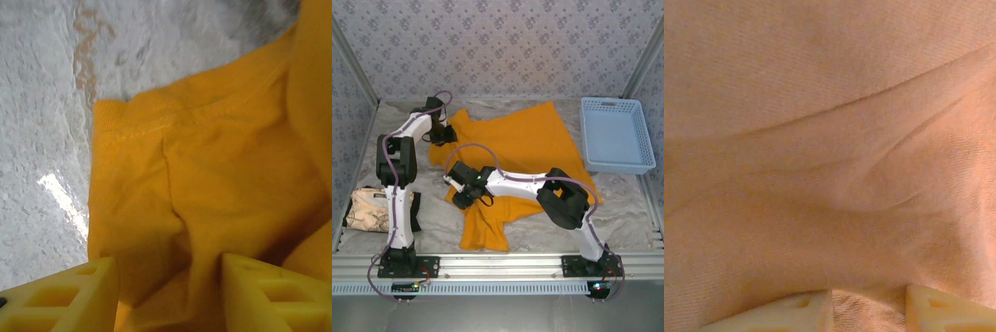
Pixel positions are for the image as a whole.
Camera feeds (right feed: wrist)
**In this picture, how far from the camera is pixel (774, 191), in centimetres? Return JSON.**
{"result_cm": 8.5}

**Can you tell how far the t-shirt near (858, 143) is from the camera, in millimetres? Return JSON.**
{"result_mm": 82}

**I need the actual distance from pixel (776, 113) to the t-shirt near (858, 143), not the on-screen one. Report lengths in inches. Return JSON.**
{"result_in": 0.8}

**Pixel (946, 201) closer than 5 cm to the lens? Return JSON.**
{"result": false}

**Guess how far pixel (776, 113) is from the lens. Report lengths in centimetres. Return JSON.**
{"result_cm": 7.7}

